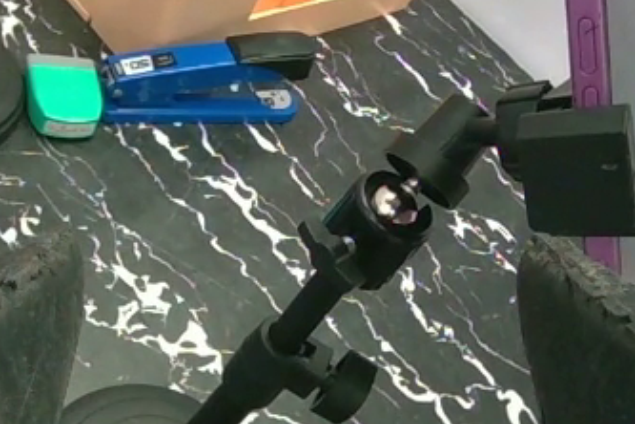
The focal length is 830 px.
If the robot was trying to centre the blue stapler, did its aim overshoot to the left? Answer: no
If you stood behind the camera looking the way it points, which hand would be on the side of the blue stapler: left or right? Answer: left
